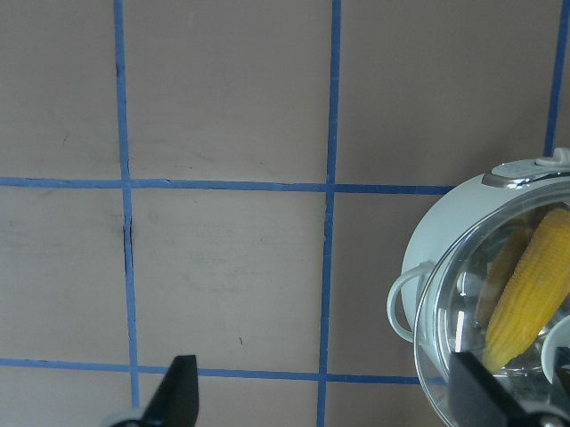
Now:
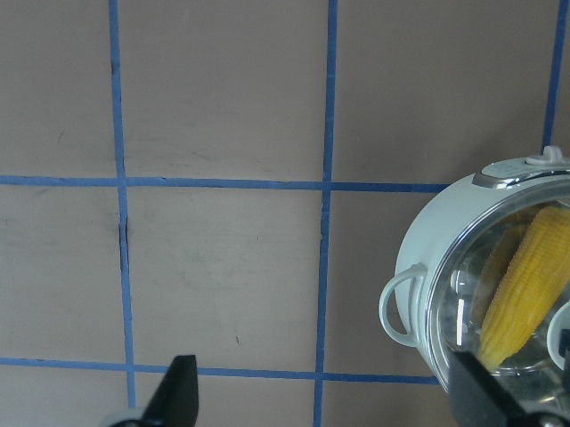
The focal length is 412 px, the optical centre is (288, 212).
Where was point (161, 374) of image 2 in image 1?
[162, 374]
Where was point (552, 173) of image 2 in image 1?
[559, 174]
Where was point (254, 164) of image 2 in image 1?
[258, 165]
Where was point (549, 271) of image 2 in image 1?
[555, 272]
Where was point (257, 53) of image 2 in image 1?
[262, 55]
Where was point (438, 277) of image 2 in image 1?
[445, 277]
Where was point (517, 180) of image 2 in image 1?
[527, 180]
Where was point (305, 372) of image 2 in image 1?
[308, 373]
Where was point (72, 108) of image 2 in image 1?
[77, 110]
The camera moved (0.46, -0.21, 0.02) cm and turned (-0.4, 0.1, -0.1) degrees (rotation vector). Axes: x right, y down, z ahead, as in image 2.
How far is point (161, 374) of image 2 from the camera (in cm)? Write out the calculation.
Same point in image 1: (162, 374)
Lens distortion: small
Without the rotation = (162, 374) rotated by (0.4, -0.1, 0.1) degrees = (161, 371)
Parallax in y = 371 - 374 = -3 px, too small to triangulate
Depth by eye ≈ 52.3 cm
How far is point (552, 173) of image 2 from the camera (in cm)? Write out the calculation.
Same point in image 1: (559, 174)
Lens distortion: small
Without the rotation = (559, 174) rotated by (0.4, -0.1, 0.1) degrees = (558, 172)
Parallax in x = 558 - 552 = 6 px, too small to triangulate
Depth by eye ≈ 34.6 cm
